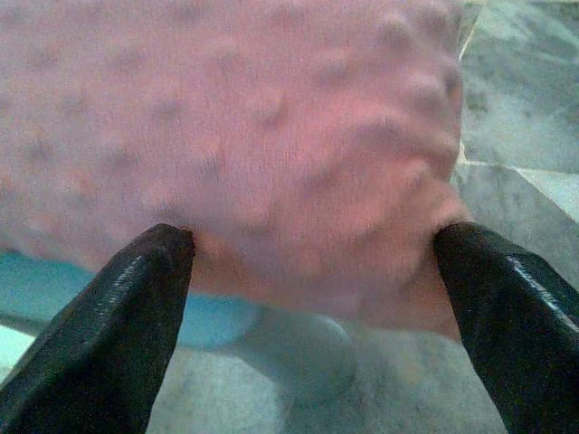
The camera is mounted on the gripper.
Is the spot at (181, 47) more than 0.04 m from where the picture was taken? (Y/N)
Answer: Y.
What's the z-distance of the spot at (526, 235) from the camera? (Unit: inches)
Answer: 17.6 in.
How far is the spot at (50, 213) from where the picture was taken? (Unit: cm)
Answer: 10.6 cm.
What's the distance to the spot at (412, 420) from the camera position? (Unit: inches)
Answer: 15.2 in.
